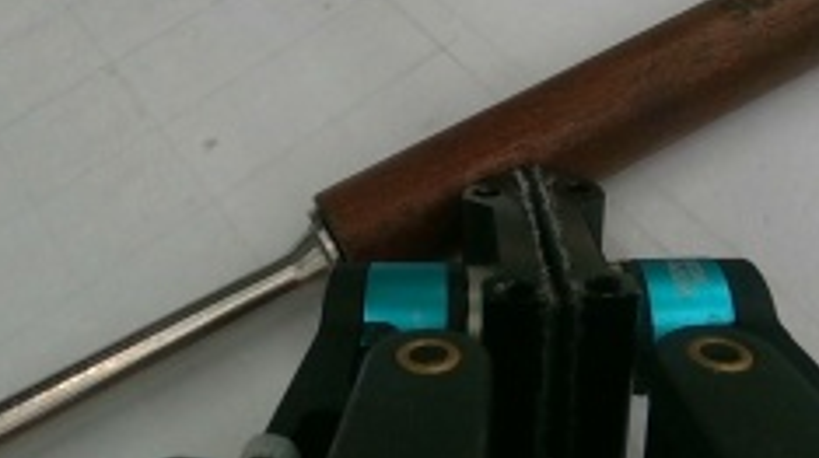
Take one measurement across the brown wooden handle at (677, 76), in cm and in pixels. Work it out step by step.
True span ≈ 1.6 cm
Endpoints: (655, 30), (701, 124)
Apparent span = √((701 − 655)² + (124 − 30)²) = 105 px
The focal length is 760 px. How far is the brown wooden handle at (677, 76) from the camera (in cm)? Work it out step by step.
Depth = focal length × true span / apparent span = 760 × 1.6 / 105 = 11.6 cm
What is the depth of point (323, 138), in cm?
12.9
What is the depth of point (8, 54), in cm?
14.4
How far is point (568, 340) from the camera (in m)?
0.073
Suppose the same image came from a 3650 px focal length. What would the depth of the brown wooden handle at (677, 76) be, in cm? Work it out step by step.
Depth = focal length × true span / apparent span = 3650 × 1.6 / 105 = 55.6 cm
